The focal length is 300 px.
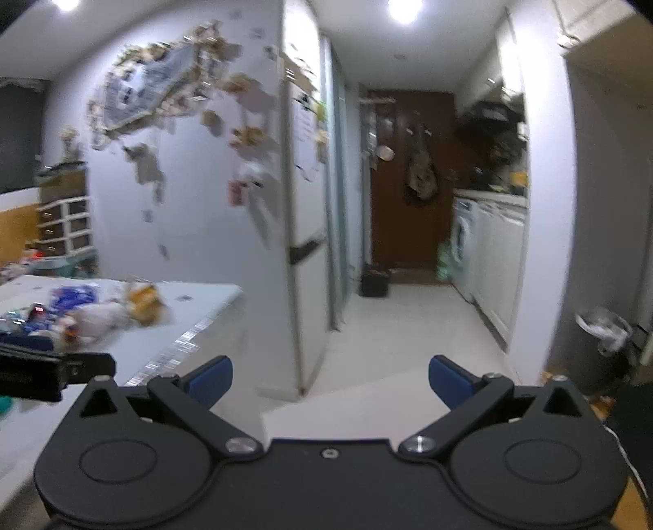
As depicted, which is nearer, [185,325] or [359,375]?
[185,325]

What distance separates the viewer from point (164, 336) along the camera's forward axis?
0.383m

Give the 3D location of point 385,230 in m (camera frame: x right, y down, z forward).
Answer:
(0.523, -0.538, 3.051)

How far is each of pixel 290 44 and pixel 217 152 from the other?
0.541m

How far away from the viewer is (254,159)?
40.33 inches

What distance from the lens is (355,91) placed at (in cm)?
244.2

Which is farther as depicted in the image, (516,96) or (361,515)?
(516,96)

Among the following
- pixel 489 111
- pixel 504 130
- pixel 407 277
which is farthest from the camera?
pixel 407 277

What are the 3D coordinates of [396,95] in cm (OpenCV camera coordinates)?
(63.1, -190.6, 261.7)

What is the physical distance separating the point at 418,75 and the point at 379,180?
114.3cm

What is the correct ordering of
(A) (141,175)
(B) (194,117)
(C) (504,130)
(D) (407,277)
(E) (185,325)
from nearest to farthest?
(E) (185,325) → (B) (194,117) → (A) (141,175) → (C) (504,130) → (D) (407,277)

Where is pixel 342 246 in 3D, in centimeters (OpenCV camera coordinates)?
(6.1, -26.0, 209.3)

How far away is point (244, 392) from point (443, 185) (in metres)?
2.859

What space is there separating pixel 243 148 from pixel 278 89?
0.837ft

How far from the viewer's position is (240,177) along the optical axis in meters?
1.002

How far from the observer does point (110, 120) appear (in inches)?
40.81

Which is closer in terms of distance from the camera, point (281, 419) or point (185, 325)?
point (185, 325)

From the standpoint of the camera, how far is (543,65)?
2.522ft

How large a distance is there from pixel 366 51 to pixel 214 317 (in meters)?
2.217

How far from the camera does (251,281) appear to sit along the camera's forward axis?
46.49 inches

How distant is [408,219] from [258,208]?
7.215 feet

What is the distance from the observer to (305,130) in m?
1.155

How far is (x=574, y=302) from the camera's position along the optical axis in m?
0.877
